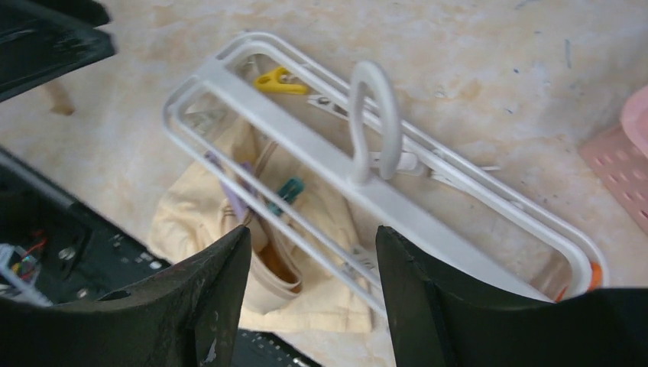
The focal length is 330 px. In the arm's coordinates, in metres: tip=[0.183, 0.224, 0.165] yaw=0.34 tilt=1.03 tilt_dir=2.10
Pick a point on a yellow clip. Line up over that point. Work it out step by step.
Yellow clip: at (268, 83)
Spot straight below the gripper: (368, 230)
Offset right in the picture ≈ -0.092 m
Offset up in the picture ≈ 0.141 m
Picture right, in the arm's axes = (cos(yaw), sin(yaw)) = (cos(0.34), sin(0.34)) = (0.943, 0.333)
Picture up, in the arm's axes = (-sin(yaw), cos(yaw)) = (-0.333, 0.943)
Move = offset right × picture right + offset up × picture up = -0.092 × (0.943, 0.333) + 0.141 × (-0.333, 0.943) = (-0.134, 0.102) m
New position = tip + move = (0.183, 0.224) + (-0.134, 0.102) = (0.049, 0.326) m
Length of the move = √((-0.134)² + 0.102²) = 0.168 m
Lined up before the move (within 0.02 m)? 0.168 ≥ 0.02, so no
